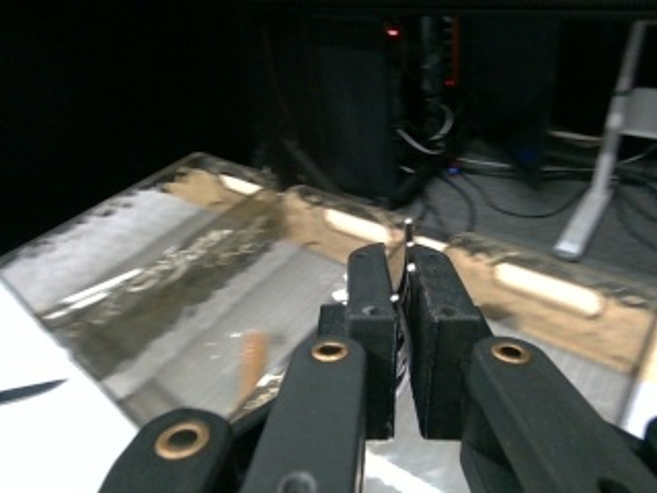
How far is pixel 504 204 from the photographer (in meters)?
1.609

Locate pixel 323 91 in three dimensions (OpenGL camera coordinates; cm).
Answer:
(-1.5, 51.5, -148.3)

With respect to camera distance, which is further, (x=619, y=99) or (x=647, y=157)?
(x=647, y=157)

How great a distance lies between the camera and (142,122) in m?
1.256

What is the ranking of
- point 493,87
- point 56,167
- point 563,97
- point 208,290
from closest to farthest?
point 208,290
point 56,167
point 493,87
point 563,97

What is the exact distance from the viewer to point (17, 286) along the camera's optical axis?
47.3 centimetres

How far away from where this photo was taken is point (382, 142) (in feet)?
4.922

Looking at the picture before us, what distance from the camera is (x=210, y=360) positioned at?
40.8 centimetres

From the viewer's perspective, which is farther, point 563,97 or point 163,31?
point 563,97

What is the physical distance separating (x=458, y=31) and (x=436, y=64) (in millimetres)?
163

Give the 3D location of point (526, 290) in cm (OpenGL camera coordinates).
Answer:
(16.5, -3.7, -36.2)

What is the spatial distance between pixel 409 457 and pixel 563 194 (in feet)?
5.085

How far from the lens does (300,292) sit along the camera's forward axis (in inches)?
17.91

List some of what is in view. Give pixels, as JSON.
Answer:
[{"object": "thin metal blade", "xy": [407, 270]}]

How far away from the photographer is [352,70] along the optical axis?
138.7cm

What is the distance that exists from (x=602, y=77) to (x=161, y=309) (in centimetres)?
189.8

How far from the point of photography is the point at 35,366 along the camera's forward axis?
0.444 meters

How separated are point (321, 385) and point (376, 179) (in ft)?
5.234
